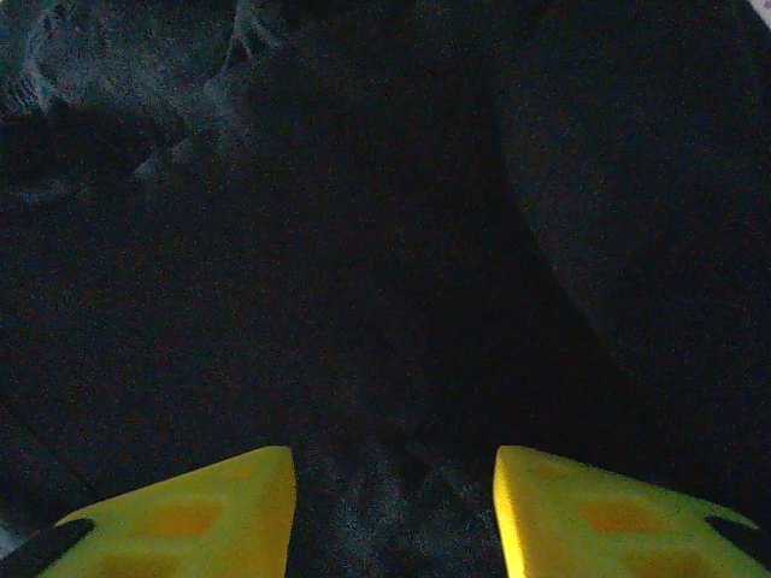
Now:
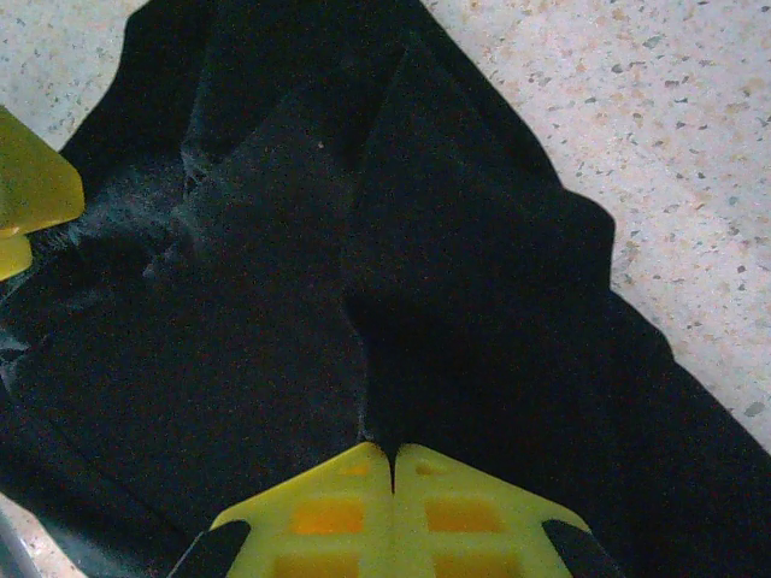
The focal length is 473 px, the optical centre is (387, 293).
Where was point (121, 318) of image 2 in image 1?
[92, 225]
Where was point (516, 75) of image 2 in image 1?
out of view
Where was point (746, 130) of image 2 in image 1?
out of view
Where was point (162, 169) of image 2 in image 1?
[197, 21]
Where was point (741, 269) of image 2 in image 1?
out of view
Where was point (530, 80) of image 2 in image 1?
out of view
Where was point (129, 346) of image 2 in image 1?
[98, 266]
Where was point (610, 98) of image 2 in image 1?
out of view
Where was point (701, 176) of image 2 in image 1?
out of view
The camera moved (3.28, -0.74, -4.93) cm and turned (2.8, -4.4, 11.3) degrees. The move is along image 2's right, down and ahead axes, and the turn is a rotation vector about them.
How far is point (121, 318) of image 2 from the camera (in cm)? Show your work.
In image 1: (92, 225)
Lens distortion: small
With the camera's turn undone = (92, 225) rotated by (-2.8, 4.4, -11.3) degrees = (136, 304)
Parallax in x = 136 − 121 = 15 px
Pixels from centre = 136 − 387 = -251 px
Depth = (focal length × move right − pixels from centre × move ahead) ÷ parallax = (473 × 3.28 − (-251) × (-4.93)) ÷ 15 = (1551.44 − 1237.43) ÷ 15 = 314.01 ÷ 15 = 20.9 cm
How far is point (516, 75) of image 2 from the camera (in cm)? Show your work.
In image 1: out of view, so can't triangulate
Depth ≈ 15.2 cm
